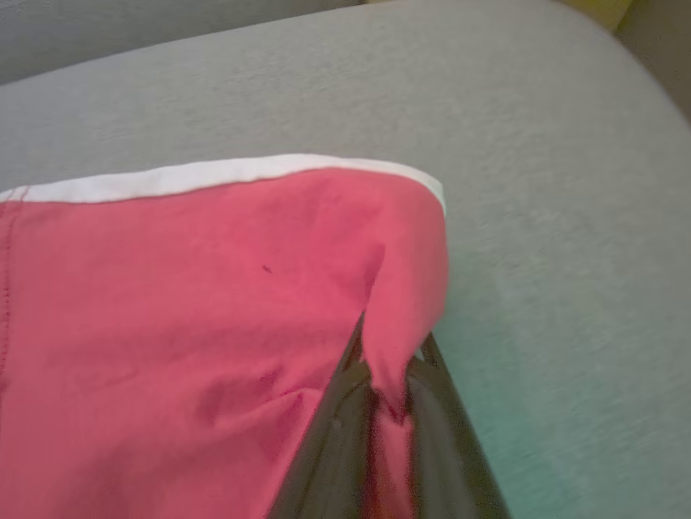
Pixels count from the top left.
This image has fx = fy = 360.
**Question:** Give me the range from the camera to the surface at (202, 191). Use mm.
**Answer:** 187 mm

**Question:** Give me the range from the camera to the surface at (481, 323). Use mm.
**Answer:** 148 mm

**Question:** Give me the range from the camera to the surface at (259, 45). Use mm.
**Answer:** 245 mm

**Question:** Give me the range from the camera to the surface at (239, 222). Use mm.
**Answer:** 176 mm

